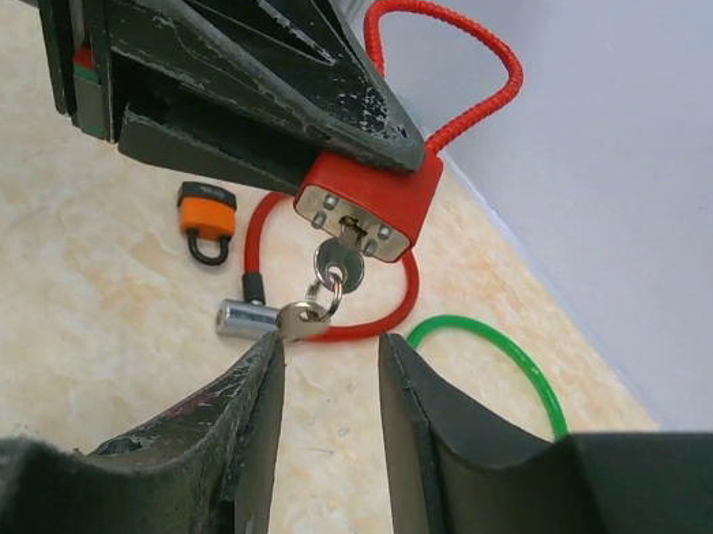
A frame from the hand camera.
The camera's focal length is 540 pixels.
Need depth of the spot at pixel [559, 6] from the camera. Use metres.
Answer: Roughly 0.616 m.
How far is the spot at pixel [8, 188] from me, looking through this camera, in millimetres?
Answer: Roughly 358 mm.
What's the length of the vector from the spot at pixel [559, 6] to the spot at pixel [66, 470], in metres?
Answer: Roughly 0.707 m.
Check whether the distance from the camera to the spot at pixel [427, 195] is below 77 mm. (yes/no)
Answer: No.
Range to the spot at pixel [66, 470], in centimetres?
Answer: Roughly 3.6 cm.
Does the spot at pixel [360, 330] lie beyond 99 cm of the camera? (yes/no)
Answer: No.
